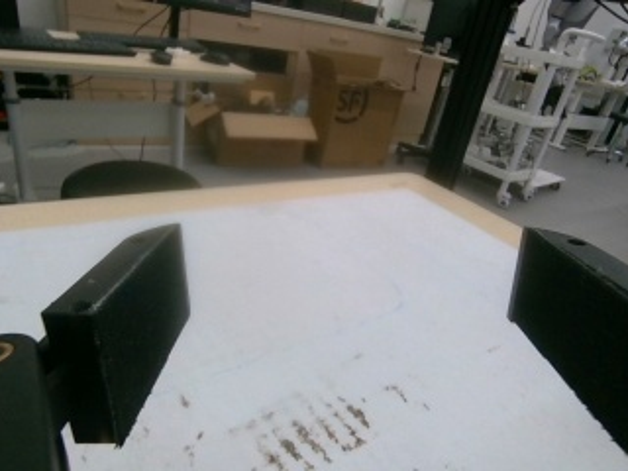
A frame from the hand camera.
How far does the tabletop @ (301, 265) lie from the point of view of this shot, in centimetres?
36.5 centimetres
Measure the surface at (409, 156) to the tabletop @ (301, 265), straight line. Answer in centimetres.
287.9 centimetres
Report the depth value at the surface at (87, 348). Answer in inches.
2.5 inches
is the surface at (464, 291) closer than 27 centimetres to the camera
no
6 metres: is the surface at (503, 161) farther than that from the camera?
no
